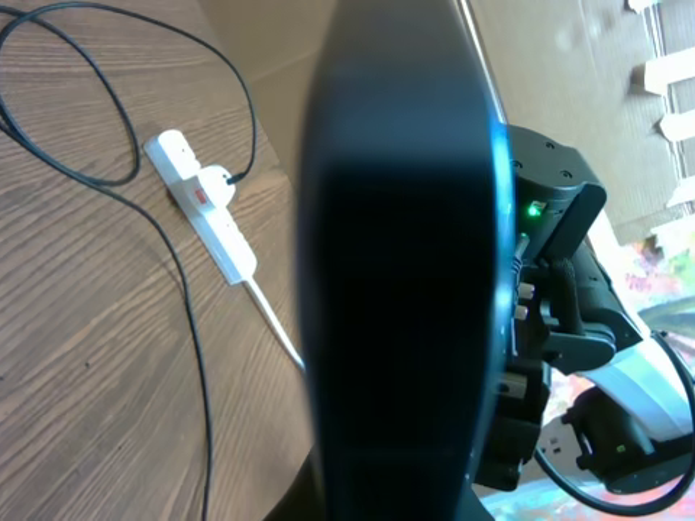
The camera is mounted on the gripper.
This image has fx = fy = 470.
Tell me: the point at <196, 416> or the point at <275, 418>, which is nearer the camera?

point at <196, 416>

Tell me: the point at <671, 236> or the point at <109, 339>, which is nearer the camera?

point at <109, 339>

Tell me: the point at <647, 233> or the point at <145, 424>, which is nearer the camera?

point at <145, 424>

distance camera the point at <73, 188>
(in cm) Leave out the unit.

45.2

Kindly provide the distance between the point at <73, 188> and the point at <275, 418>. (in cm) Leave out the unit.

35.8

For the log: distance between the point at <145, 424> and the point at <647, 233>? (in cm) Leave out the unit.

100.6

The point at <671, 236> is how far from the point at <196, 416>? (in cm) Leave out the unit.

100.2

